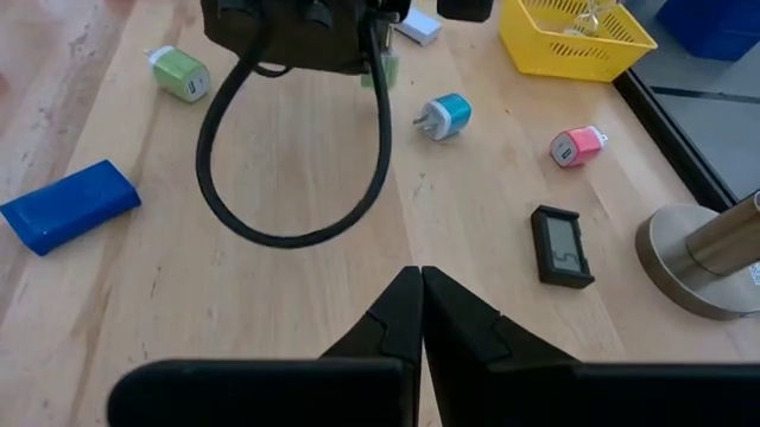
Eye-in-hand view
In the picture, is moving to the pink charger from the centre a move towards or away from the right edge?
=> towards
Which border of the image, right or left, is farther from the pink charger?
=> left
